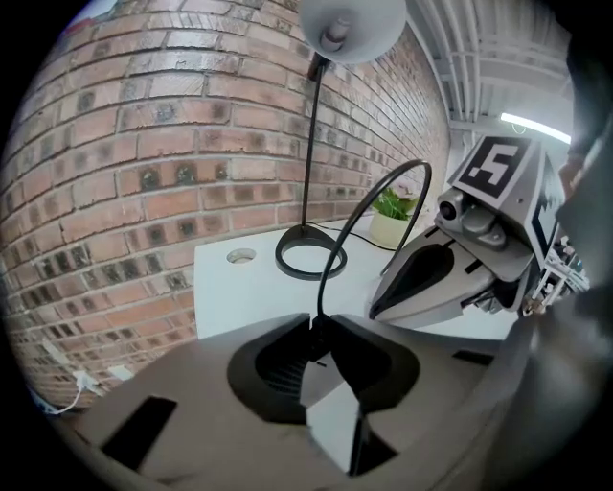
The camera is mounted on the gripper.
Taking point (254, 249) as the reference, point (259, 233) is farther away by 7.9 centimetres.
Taking point (450, 257) as the reference, point (318, 237) is farther away by 25.2 centimetres.
Taking point (317, 288) as the reference, point (356, 233) is farther away by 23.3 centimetres.
The range from the camera to point (371, 129) is 48.9 centimetres.
From point (318, 237) to point (450, 257) it is 27.4 centimetres.
